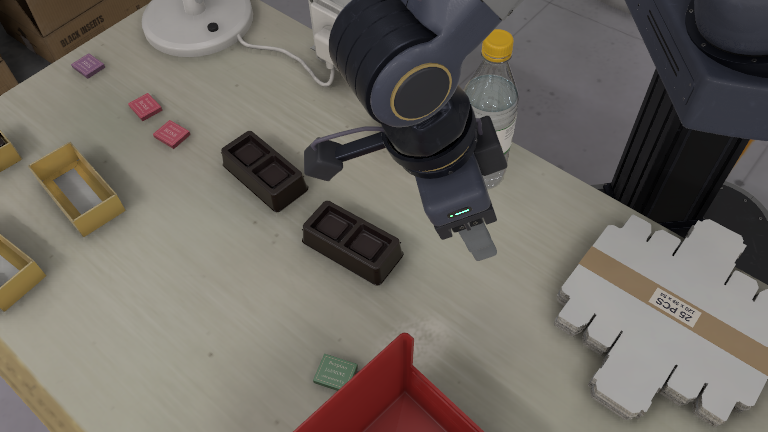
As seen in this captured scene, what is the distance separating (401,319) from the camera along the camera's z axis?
75.4 cm

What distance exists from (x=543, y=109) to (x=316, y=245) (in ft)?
4.368

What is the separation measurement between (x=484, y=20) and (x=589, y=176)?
4.916 feet

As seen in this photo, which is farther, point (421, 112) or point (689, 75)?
point (689, 75)

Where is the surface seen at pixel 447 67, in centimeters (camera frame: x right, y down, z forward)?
(3.9, -9.0, 41.3)

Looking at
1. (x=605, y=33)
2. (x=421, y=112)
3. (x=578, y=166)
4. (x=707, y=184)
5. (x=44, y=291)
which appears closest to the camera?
(x=421, y=112)

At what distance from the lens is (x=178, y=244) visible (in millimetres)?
821

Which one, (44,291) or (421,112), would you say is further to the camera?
(44,291)

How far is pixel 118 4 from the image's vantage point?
6.635 feet

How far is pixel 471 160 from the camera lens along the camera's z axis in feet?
1.662

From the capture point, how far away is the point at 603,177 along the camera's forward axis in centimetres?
181.6

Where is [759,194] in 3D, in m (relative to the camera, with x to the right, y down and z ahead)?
(0.975, -0.056, 1.770)

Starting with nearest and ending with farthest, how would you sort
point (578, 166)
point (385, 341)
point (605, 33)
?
point (385, 341) → point (578, 166) → point (605, 33)

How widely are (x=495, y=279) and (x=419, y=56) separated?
0.430 m

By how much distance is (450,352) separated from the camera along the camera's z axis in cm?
72.9

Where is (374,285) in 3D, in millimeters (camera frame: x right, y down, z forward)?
(-11, 80, 780)

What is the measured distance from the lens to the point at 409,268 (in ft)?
2.599

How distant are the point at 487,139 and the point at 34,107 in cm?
73.2

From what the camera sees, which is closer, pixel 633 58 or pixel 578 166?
pixel 578 166

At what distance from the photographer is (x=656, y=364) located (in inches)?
27.11

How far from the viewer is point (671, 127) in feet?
3.813

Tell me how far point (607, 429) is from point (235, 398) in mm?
378

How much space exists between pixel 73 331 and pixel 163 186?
0.698 ft
